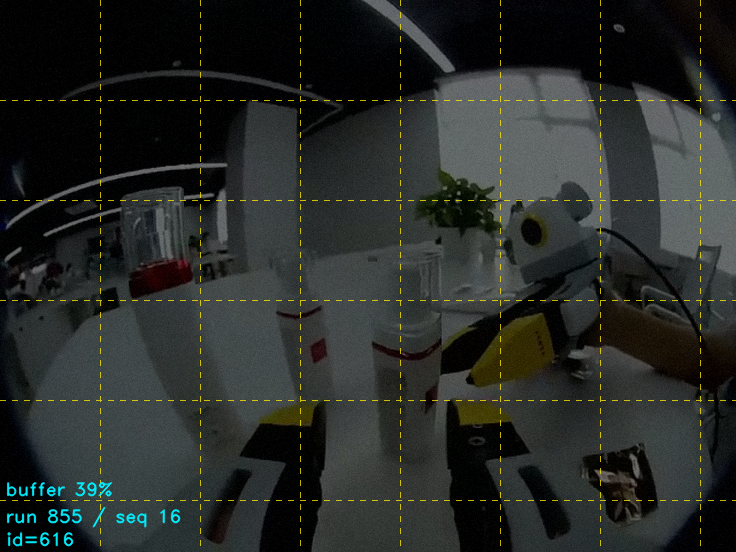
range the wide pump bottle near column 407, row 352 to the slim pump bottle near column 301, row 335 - 8.3 cm.
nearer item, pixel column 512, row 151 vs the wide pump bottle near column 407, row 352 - The wide pump bottle near column 407, row 352.
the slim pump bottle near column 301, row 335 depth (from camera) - 15.5 cm.
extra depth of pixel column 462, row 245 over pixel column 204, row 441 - 80.4 cm.
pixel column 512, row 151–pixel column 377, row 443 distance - 249.0 cm.
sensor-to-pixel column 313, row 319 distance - 15.9 cm.
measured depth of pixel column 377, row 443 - 14.1 cm.
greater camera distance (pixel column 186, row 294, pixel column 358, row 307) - Pixel column 358, row 307.
